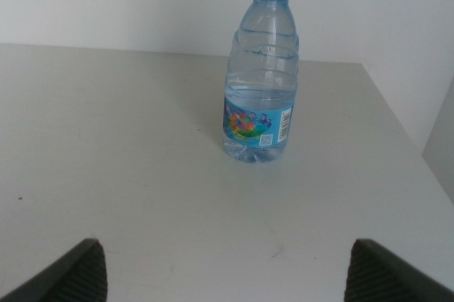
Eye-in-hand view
Q1. tcp to the bottle along the approach axis, how far
A1. 241 millimeters

Q2. Where's the bottle relative to the claw, left or right?
A2. right

